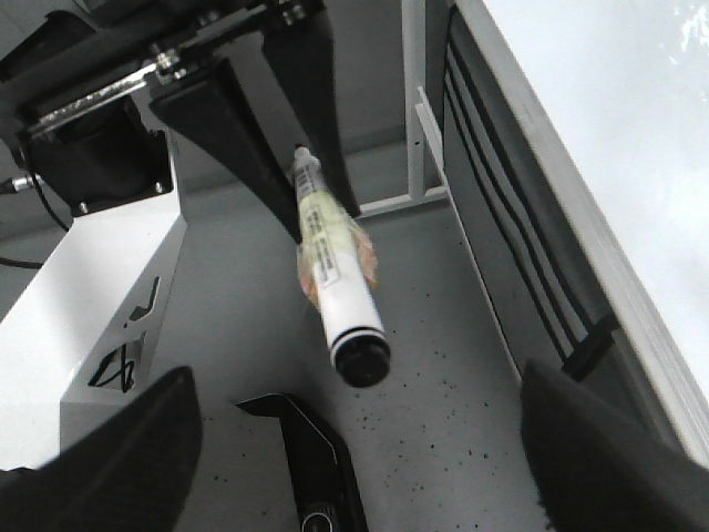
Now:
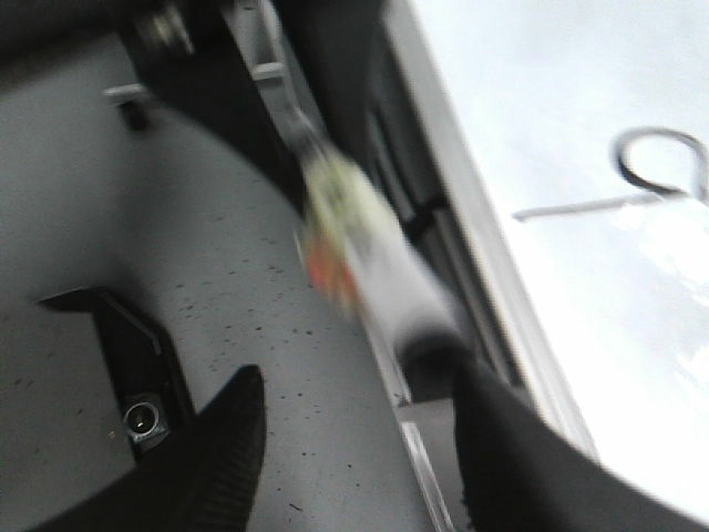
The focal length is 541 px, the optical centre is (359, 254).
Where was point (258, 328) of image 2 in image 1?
[431, 446]
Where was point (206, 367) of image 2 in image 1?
[379, 483]
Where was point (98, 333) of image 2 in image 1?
[283, 437]
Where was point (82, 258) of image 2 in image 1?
[275, 366]
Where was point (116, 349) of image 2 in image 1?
[298, 455]
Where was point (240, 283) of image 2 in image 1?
[414, 396]
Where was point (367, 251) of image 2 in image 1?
moved
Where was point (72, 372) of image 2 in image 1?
[259, 474]
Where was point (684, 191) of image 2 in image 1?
out of view
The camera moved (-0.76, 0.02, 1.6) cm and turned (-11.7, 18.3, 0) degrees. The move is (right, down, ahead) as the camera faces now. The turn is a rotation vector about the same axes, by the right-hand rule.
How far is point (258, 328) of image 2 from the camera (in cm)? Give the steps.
Same point in image 1: (431, 446)
Lens distortion: small
Corrected for the turn = (431, 446) rotated by (11.7, -18.3, 0) degrees = (257, 329)
Parallax in x = 257 − 258 = -1 px, too small to triangulate
Depth ≈ 108.5 cm
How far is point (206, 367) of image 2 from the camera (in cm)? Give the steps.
Same point in image 1: (379, 483)
Lens distortion: small
Corrected for the turn = (379, 483) rotated by (11.7, -18.3, 0) degrees = (206, 367)
Parallax in x = 206 − 206 = 0 px, too small to triangulate
Depth ≈ 104.3 cm
